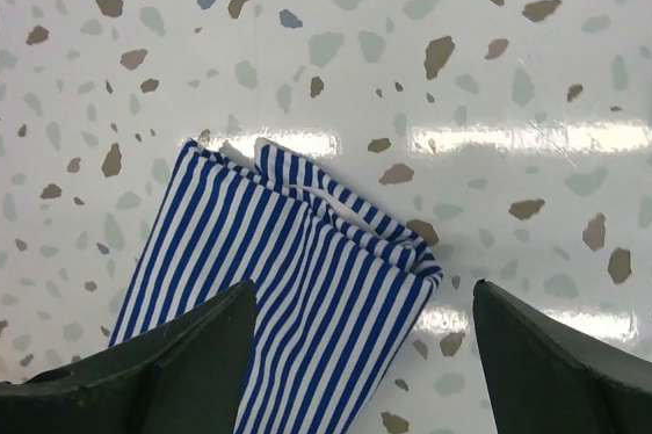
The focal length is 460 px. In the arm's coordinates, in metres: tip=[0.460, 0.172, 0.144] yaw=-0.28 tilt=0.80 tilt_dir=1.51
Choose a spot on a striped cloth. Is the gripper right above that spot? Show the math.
Striped cloth: at (343, 277)
Spot straight below the gripper: (406, 253)
Offset right in the picture ≈ -0.036 m
Offset up in the picture ≈ -0.016 m
Picture right, in the arm's axes = (cos(yaw), sin(yaw)) = (cos(-0.28), sin(-0.28)) = (0.961, -0.276)
Picture up, in the arm's axes = (-sin(yaw), cos(yaw)) = (0.276, 0.961)
Move = offset right × picture right + offset up × picture up = -0.036 × (0.961, -0.276) + (-0.016) × (0.276, 0.961) = (-0.039, -0.005) m
Goal = tip + move = (0.460, 0.172) + (-0.039, -0.005) = (0.421, 0.167) m
Distance to move = √((-0.039)² + (-0.005)²) = 0.039 m
Lined up (within 0.02 m)? 0.039 ≥ 0.02, so no
